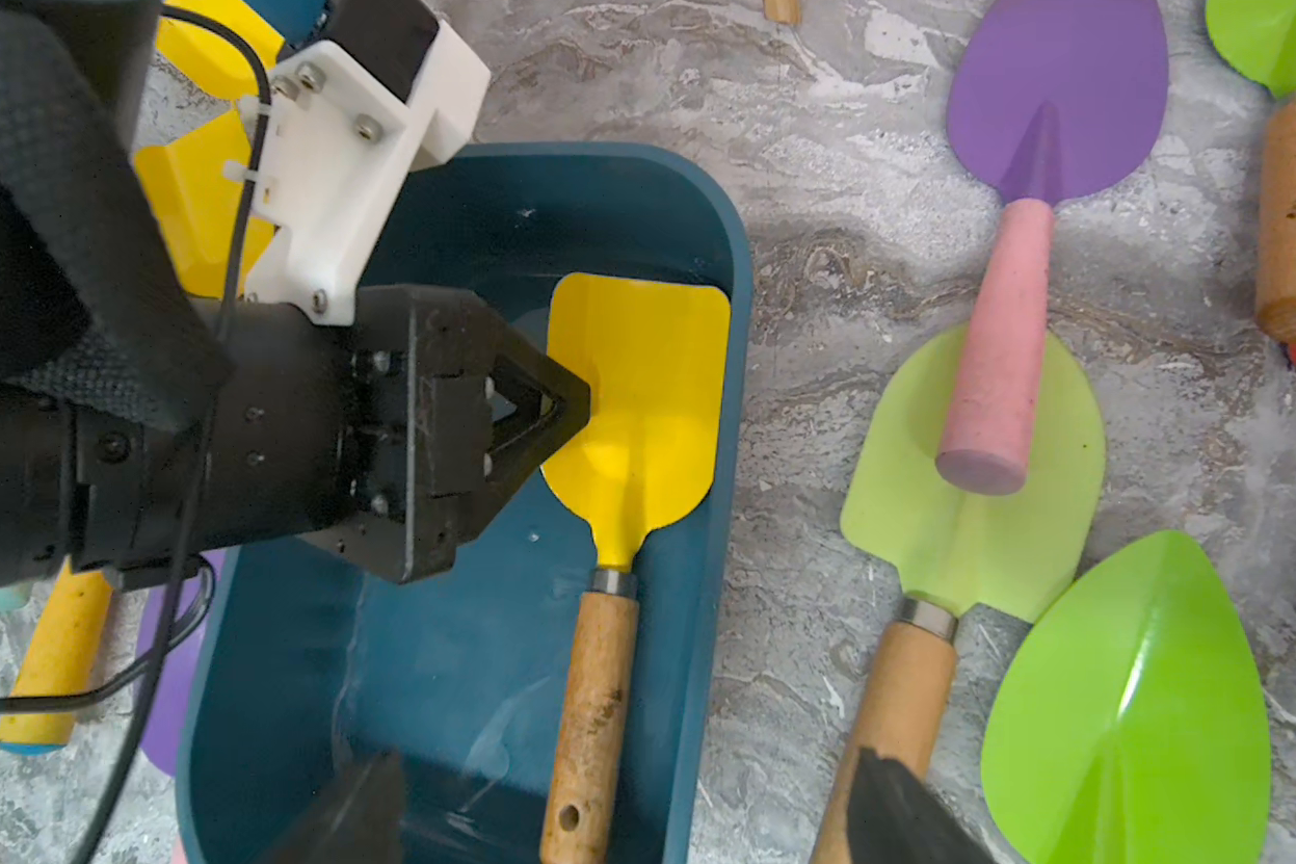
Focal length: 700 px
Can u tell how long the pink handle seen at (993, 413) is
105 millimetres.

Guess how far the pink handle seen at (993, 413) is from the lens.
214 millimetres.

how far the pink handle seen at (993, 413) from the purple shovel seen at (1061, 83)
141 millimetres.

